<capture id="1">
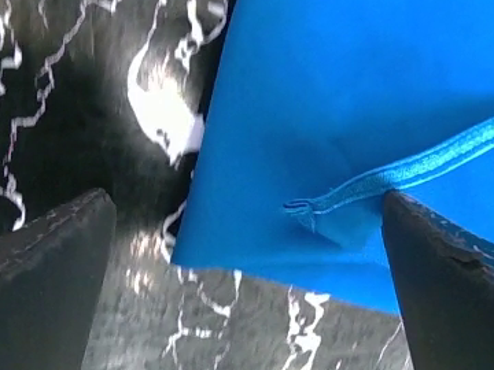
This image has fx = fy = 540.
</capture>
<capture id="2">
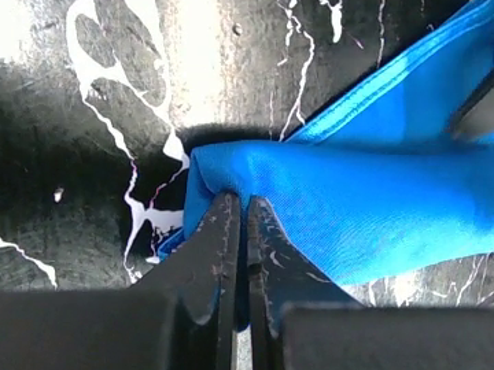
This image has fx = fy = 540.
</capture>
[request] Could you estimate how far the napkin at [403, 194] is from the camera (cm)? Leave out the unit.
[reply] 18.0
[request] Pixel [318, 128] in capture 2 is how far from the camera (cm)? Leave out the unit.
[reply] 17.7
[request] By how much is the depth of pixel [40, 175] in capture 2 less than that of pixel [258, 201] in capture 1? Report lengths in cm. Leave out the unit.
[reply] 3.6
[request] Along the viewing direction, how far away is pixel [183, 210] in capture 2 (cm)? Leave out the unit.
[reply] 15.7
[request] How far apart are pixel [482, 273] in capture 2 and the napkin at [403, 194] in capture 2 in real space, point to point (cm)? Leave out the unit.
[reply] 16.3
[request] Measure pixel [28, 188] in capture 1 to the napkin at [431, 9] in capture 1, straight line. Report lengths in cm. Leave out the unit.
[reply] 13.0
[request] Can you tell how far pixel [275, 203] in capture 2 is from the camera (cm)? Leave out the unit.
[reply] 15.0
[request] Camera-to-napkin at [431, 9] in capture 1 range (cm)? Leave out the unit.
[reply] 16.0
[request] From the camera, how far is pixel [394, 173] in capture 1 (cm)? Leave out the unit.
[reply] 16.7
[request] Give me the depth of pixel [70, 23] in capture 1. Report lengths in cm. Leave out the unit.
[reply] 13.5
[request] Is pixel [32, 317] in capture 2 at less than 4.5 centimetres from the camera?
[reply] yes
